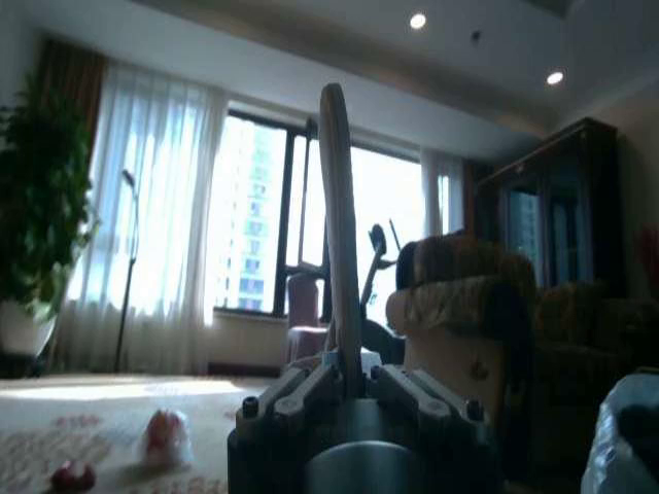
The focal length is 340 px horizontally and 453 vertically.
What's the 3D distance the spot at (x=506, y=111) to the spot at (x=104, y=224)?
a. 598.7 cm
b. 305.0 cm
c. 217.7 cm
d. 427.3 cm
d

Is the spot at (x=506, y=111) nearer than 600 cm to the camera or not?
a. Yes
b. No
a

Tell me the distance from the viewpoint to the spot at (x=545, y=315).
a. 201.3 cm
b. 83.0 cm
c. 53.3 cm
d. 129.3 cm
a

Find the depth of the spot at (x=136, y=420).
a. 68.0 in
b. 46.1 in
a

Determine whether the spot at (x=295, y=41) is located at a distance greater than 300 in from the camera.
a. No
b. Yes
a

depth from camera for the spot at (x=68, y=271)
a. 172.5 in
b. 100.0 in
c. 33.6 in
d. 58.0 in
b

